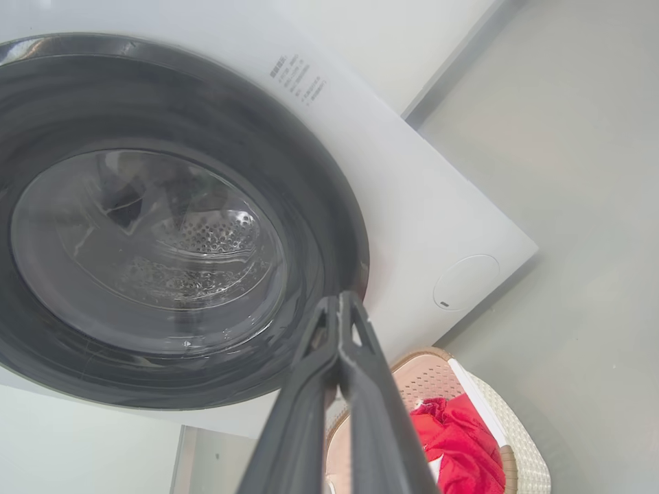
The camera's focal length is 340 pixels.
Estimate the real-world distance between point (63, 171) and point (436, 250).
Measured point to point, point (63, 171) and point (436, 250) are 417mm apart.
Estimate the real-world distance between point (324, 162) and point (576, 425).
In the real scene, point (324, 162) and point (576, 425) are separated by 432mm, point to point.
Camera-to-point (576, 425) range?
In this image, the depth of point (576, 425) is roughly 385mm.
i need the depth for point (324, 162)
From the viewpoint of this photo, point (324, 162) is 331mm away.
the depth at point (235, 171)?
Point (235, 171) is at a depth of 333mm.
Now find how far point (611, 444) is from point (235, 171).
Measured point to point, point (235, 171) and point (611, 444) are 503mm apart.
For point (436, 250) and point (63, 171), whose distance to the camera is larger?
Comparing point (436, 250) with point (63, 171), the object at greater depth is point (436, 250).
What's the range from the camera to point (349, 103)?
The camera sees point (349, 103) at a depth of 341mm.
